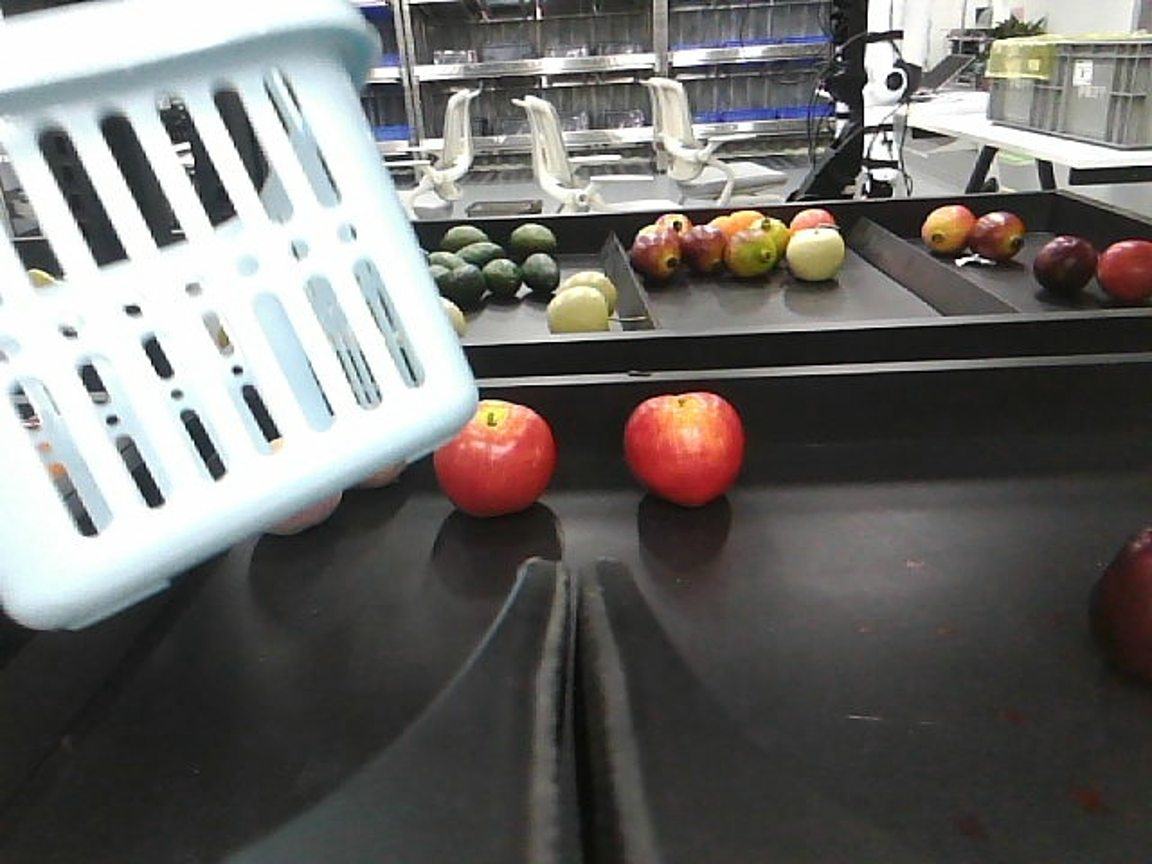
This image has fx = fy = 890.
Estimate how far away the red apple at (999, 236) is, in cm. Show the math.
Actual size ≈ 7.0 cm
Opposite edges: (973, 227), (1020, 243)
Size in the image = sqrt((1020 - 973)^2 + (243 - 227)^2) = 50 px
Depth = focal length * actual size / size in the image = 890 * 7.0 / 50 = 124.6 cm
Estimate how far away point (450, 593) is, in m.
0.63
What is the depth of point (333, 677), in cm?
55.1
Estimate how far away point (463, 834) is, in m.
0.06
